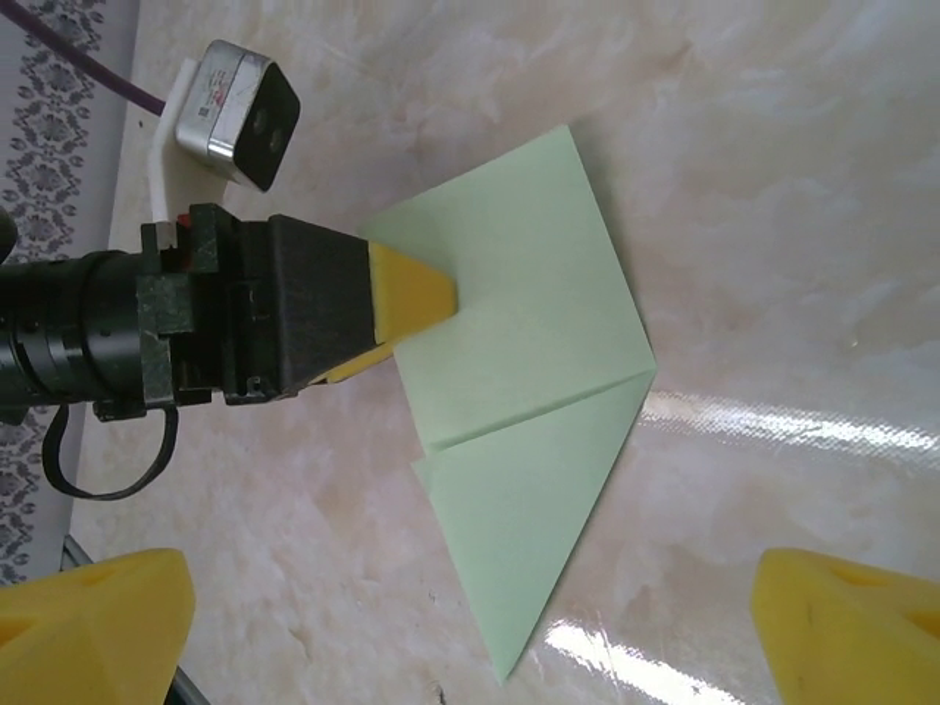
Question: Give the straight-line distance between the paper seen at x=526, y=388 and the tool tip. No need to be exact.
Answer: 14 cm

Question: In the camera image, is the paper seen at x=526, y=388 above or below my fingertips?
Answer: above

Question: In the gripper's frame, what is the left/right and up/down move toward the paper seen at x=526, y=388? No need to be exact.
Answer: right: 2 cm; down: 4 cm

